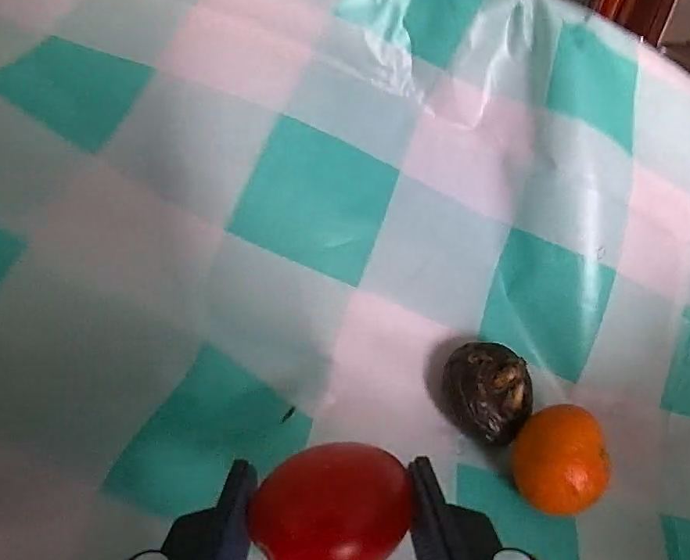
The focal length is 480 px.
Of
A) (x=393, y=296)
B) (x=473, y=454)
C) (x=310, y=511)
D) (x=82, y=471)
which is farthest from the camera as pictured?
(x=393, y=296)

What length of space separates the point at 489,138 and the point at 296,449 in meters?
0.158

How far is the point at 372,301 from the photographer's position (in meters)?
0.192

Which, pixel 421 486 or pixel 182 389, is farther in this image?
pixel 182 389

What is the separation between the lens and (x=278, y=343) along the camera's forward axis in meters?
0.170

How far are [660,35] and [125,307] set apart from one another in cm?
151.8

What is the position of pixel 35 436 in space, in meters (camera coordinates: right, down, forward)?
(-0.078, 0.037, 0.099)

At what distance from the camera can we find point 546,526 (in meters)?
0.154

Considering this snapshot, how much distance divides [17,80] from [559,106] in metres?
0.222

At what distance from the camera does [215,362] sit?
0.135m

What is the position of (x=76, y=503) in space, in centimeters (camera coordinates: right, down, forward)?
(-7.6, 6.0, 10.9)

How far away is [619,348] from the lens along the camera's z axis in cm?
20.2

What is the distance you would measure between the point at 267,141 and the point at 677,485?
0.254m

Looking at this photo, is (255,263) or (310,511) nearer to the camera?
(310,511)

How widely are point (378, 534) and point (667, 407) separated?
201 mm

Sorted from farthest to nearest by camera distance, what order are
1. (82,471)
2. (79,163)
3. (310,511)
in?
(79,163)
(82,471)
(310,511)

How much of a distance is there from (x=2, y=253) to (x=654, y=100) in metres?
0.276

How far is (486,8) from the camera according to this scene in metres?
0.187

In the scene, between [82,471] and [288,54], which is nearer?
[82,471]

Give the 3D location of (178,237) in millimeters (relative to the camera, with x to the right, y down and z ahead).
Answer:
(-58, -16, 164)

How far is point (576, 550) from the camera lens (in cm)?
14.8

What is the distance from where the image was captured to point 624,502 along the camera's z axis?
0.173 meters

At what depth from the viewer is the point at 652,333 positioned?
20.3 cm
